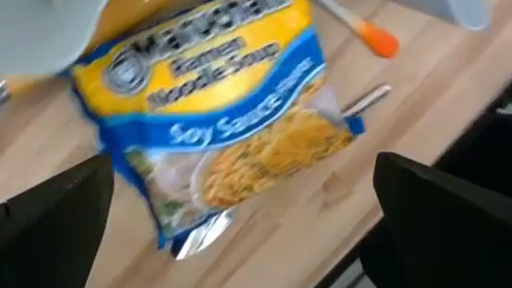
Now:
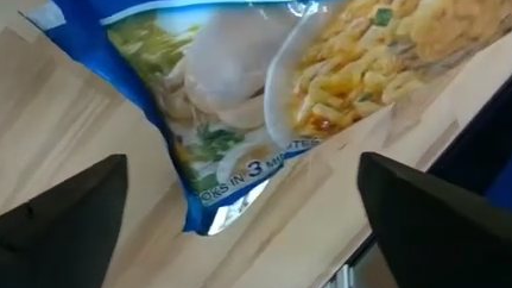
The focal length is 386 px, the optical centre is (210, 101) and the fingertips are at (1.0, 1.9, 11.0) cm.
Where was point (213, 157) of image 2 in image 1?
[169, 213]
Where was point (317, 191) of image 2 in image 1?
[272, 236]
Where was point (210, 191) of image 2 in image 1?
[168, 230]
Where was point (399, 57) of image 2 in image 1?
[258, 172]
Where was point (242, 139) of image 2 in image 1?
[182, 206]
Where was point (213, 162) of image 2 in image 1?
[169, 216]
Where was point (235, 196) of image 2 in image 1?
[183, 232]
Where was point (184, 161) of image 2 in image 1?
[157, 214]
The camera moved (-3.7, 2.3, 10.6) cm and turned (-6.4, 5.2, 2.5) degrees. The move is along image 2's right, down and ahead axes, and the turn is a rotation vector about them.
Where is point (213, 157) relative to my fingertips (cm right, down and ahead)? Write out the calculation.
Match in image 1: (169, 213)
Lens distortion: small
With the camera's turn undone = (169, 213) rotated by (6.4, -5.2, -2.5) degrees = (139, 171)
Parallax in x = 139 - 213 = -74 px
Pixels from centre = 139 - 210 = -71 px
Depth = (focal length * move right - pixels from centre * move ahead) / parallax = (386 * (-3.7) - (-71) * 10.6) / (-74) = (-1428.2 - (-752.6)) / (-74) = -675.6 / (-74) = 9.1 cm
Right of the camera = (x - centre x) * depth / focal length = (213 - 210) * 9.1 / 386 = 0.1 cm
Down from the camera = (y - centre y) * depth / focal length = (157 - 101) * 9.1 / 386 = 1.3 cm
Offset = (right, down, depth) - fingertips = (0.1, 1.3, 9.1) - (1.0, 1.9, 11.0) = (-0.9, -0.6, -1.9) cm
Between the fingers? maybe
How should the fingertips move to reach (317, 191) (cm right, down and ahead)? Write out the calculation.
Match in image 1: (272, 236)
Lens distortion: small
With the camera's turn undone = (272, 236) rotated by (6.4, -5.2, -2.5) degrees = (240, 186)
Parallax in x = 240 - 317 = -77 px
Pixels from centre = 240 - 210 = 30 px
Depth = (focal length * move right - pixels from centre * move ahead) / parallax = (386 * (-3.7) - 30 * 10.6) / (-77) = (-1428.2 - 318) / (-77) = -1746.2 / (-77) = 22.7 cm
Right of the camera = (x - centre x) * depth / focal length = (317 - 210) * 22.7 / 386 = 6.3 cm
Down from the camera = (y - centre y) * depth / focal length = (191 - 101) * 22.7 / 386 = 5.3 cm
Offset = (right, down, depth) - fingertips = (6.3, 5.3, 22.7) - (1.0, 1.9, 11.0) = (5.3, 3.4, 11.7) cm
Between the fingers? no
